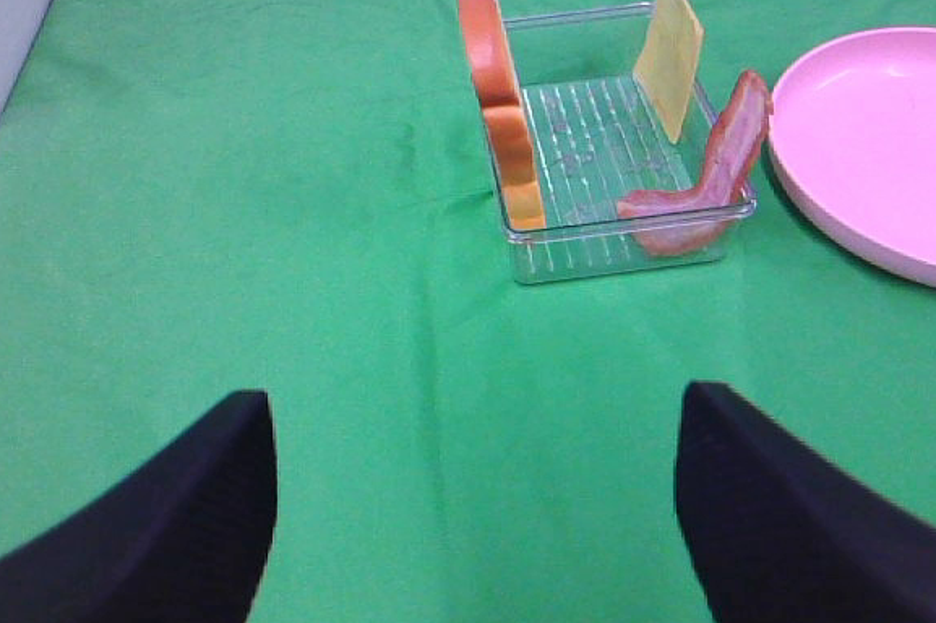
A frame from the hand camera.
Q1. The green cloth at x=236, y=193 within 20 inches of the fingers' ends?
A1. Yes.

